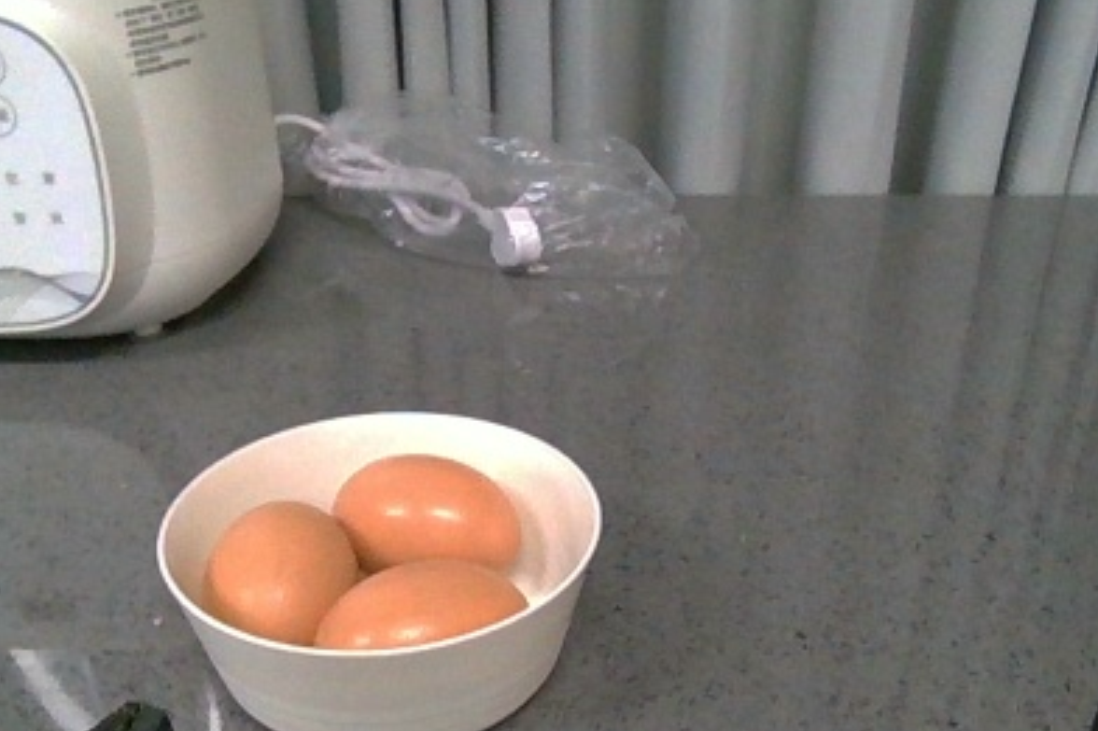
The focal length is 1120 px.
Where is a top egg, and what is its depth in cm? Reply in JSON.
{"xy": [413, 505], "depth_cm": 31.5}
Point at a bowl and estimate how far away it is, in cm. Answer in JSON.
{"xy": [399, 701], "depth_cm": 26.5}
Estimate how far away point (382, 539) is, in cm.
31.3
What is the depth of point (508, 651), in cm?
27.0
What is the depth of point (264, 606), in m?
0.283
